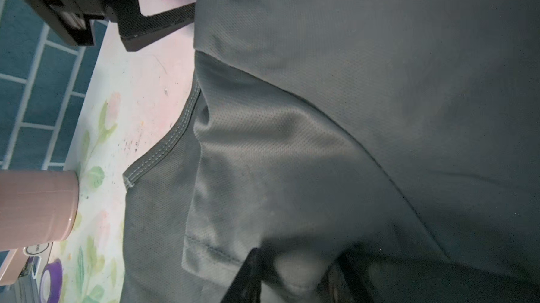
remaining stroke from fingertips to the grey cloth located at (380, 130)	1.5 cm.
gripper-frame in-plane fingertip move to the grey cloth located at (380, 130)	3.8 cm right; 5.2 cm up.
